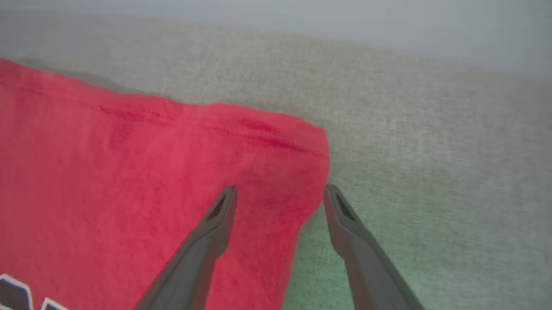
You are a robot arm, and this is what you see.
How far into the scene is the spot at pixel x=497, y=178, counting from the camera, in centimeters? Return JSON.
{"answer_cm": 12.4}
does the spot at pixel x=466, y=246 exceed 20 cm in distance from the camera
Return JSON.
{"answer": false}
Estimate depth: the spot at pixel x=493, y=135. (Unit: centimeters) Return JSON.
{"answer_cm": 13.2}
What is the distance between the camera and the spot at pixel x=420, y=238, in centimeters? Return JSON.
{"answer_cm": 11.9}
how far is it the spot at pixel x=489, y=132 to the spot at pixel x=466, y=246
(Unit: centimeters) Return JSON.
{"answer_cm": 7.4}
What distance separates the spot at pixel x=489, y=132 from the camera, in centimeters? Return JSON.
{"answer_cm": 13.2}
